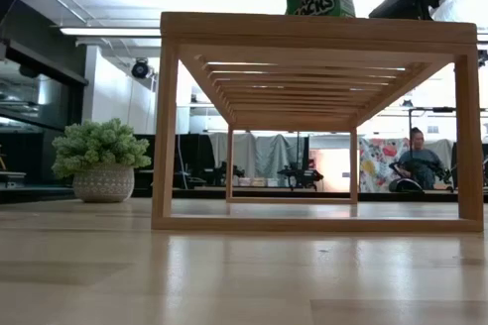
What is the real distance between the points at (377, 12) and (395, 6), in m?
0.03
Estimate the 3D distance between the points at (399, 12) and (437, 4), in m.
0.06
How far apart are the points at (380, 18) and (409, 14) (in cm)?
4.6
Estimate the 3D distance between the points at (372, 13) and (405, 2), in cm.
5.4
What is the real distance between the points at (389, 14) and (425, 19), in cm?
7.8
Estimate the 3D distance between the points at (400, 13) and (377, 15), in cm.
3.6
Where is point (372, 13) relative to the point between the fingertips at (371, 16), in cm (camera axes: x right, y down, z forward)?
0.0, -0.3, -0.6
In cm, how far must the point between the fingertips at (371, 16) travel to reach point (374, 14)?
1.1
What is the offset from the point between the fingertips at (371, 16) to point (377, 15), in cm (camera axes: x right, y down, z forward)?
0.8, 0.2, -0.9
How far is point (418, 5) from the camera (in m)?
0.53
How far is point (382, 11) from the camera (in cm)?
53.8
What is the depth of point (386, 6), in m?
0.53
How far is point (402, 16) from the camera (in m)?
0.54
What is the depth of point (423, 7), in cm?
55.0
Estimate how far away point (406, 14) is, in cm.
53.4
